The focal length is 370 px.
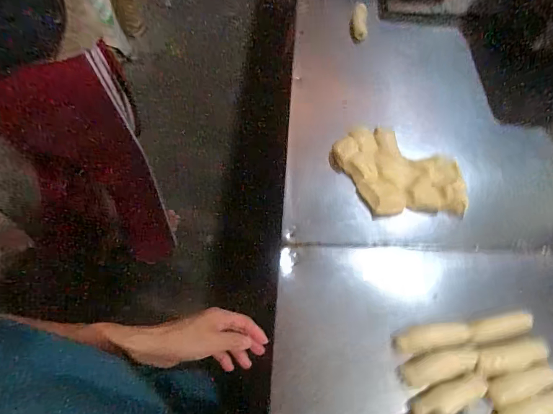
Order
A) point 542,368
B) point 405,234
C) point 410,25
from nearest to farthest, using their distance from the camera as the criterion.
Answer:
point 542,368 → point 405,234 → point 410,25

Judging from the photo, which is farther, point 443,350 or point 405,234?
point 405,234

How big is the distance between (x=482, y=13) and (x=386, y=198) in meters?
0.583

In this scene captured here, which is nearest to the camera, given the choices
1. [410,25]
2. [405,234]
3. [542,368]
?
[542,368]

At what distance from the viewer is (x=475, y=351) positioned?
490 millimetres

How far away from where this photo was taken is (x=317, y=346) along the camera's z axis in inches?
21.31

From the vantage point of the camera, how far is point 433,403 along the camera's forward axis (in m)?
0.457

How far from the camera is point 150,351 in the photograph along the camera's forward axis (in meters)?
0.433

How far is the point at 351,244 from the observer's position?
62.3 cm

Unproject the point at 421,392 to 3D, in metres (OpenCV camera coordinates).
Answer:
(0.201, 0.255, 0.472)

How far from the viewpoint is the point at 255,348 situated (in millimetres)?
507

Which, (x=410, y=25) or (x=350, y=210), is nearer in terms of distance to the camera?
(x=350, y=210)

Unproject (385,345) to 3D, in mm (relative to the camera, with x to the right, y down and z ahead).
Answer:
(164, 206, 522)

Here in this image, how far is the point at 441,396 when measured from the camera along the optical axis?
45.9 cm

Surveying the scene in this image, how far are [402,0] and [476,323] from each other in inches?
33.08

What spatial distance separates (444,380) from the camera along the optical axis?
0.476m

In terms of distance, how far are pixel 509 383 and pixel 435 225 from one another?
275 millimetres

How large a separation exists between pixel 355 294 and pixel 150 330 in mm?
303

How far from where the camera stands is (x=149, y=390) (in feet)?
1.259

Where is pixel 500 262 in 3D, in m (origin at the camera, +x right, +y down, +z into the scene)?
(0.397, 0.097, 0.607)

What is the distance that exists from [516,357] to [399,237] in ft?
0.829

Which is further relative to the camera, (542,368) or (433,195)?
(433,195)

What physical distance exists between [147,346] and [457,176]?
57.2 cm
